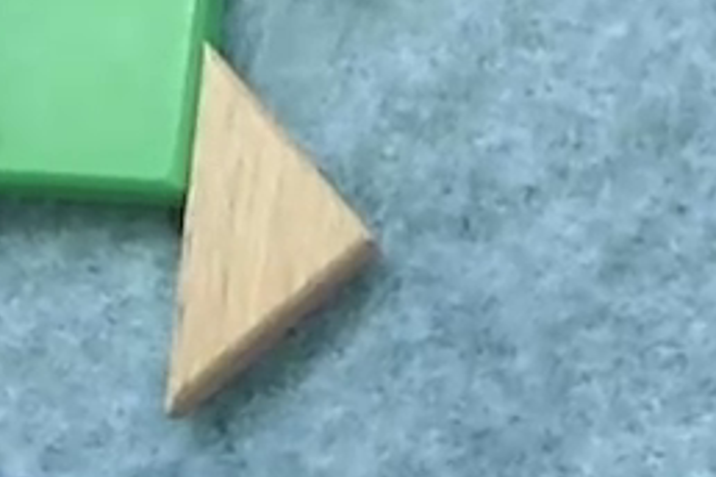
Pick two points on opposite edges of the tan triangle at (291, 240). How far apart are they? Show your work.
Real size ≈ 2.4 cm
Endpoints: (184, 229), (372, 249)
Apparent size = sqrt((372 - 184)^2 + (249 - 229)^2) = 189 px
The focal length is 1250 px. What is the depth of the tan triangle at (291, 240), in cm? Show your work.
Depth = focal length * real size / apparent size = 1250 * 2.4 / 189 = 15.9 cm
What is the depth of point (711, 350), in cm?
15.9
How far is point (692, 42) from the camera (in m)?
0.164
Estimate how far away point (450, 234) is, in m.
0.165
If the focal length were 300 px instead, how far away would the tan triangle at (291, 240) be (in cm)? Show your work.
Depth = focal length * real size / apparent size = 300 * 2.4 / 189 = 3.8 cm
